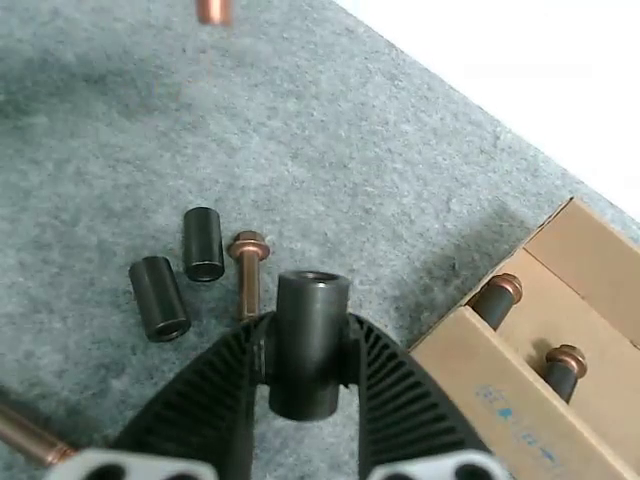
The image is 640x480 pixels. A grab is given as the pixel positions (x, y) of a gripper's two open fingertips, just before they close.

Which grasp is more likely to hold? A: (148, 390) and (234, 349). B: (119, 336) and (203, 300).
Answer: B

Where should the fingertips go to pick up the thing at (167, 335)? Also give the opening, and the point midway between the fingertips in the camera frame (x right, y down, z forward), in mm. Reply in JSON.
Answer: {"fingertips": [[144, 245], [168, 372]], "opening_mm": 63, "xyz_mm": [-76, 27, 195]}

